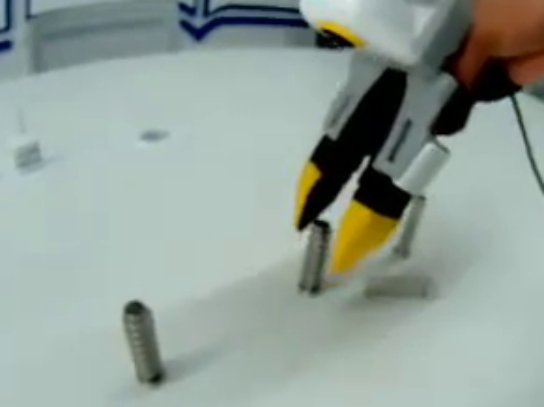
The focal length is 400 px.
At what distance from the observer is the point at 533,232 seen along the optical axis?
0.394 meters

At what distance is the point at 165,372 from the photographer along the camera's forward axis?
21.2 centimetres

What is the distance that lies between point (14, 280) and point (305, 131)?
428 millimetres

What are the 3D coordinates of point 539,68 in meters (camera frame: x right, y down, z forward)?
(0.164, -0.092, 0.200)

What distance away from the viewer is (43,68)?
0.855m

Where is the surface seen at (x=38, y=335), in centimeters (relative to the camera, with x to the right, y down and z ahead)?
(-15.8, 8.1, 22.1)

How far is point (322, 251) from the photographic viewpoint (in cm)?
26.2

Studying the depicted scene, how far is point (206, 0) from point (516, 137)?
1946 millimetres

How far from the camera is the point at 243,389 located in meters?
0.208

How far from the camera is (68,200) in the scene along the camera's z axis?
359 millimetres

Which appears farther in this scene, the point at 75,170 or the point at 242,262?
the point at 75,170

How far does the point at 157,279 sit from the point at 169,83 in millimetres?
566

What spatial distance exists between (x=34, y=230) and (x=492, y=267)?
1.389 feet

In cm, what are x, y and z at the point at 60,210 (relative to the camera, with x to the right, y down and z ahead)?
(-20.3, 0.1, 34.4)

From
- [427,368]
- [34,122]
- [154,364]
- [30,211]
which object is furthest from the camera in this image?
[34,122]

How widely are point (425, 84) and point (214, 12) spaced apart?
7.539ft

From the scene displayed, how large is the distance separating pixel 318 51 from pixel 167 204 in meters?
1.087

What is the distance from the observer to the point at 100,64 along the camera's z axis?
90.7 cm

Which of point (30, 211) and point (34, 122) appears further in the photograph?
point (34, 122)

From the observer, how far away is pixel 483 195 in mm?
460

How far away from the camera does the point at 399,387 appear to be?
0.213 metres

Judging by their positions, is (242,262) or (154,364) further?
(242,262)

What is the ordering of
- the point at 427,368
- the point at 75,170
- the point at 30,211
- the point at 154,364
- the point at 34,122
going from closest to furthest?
the point at 154,364
the point at 427,368
the point at 30,211
the point at 75,170
the point at 34,122
